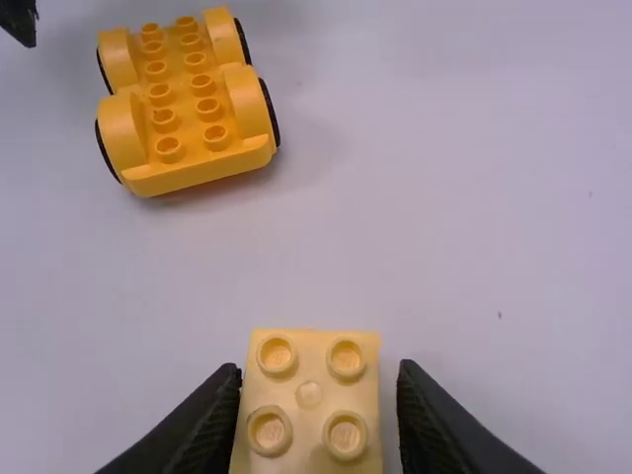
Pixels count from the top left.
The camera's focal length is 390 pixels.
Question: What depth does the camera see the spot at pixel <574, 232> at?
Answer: About 13.3 centimeters.

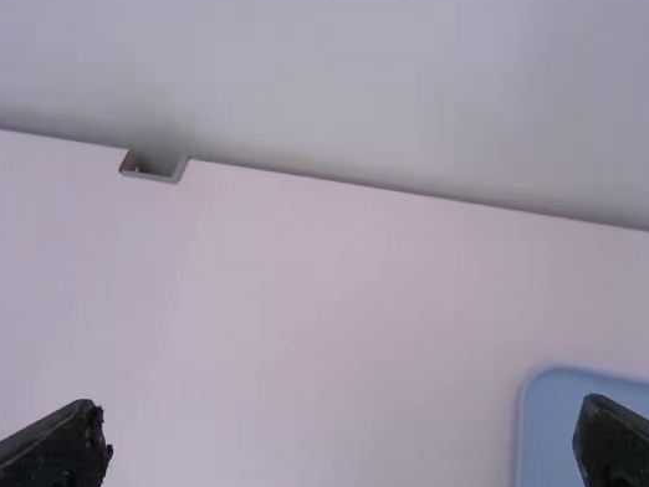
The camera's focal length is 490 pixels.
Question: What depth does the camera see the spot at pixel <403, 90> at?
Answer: About 37.5 centimeters.

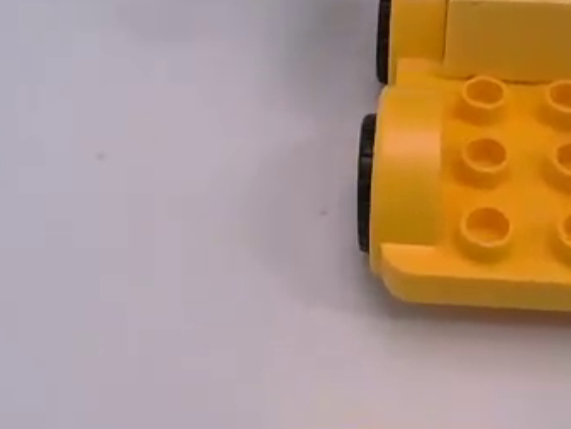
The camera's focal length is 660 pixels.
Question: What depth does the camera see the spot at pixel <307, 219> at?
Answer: About 14.3 centimeters.

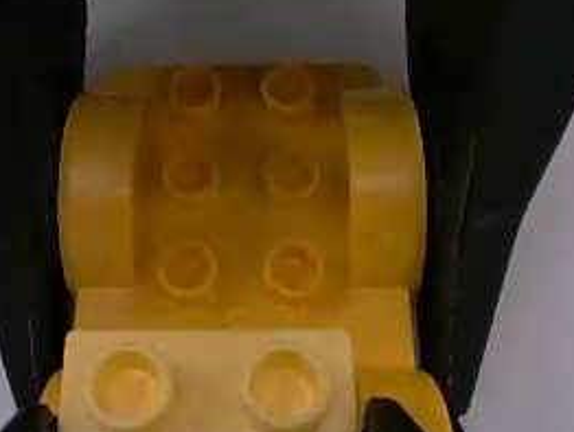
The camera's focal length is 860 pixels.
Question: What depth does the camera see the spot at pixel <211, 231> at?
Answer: About 12.6 centimeters.

